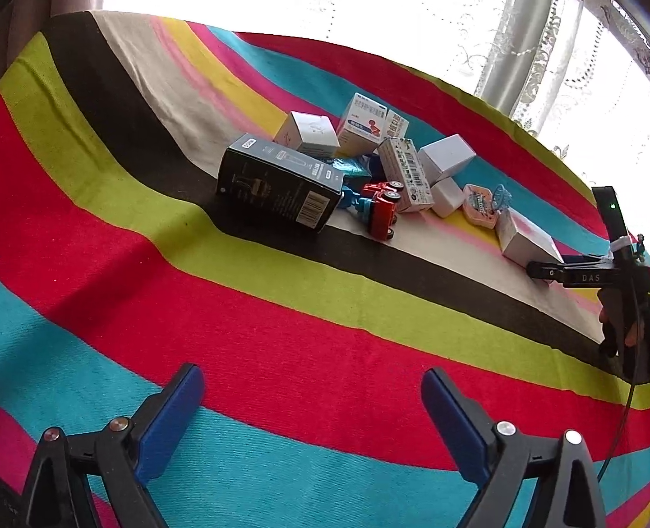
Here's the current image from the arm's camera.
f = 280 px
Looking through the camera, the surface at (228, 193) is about 0.186 m away.
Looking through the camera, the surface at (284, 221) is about 0.199 m away.
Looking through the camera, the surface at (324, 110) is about 0.299 m away.
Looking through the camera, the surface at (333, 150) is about 0.236 m away.
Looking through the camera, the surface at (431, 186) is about 0.275 m away.
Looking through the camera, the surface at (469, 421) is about 0.069 m away.
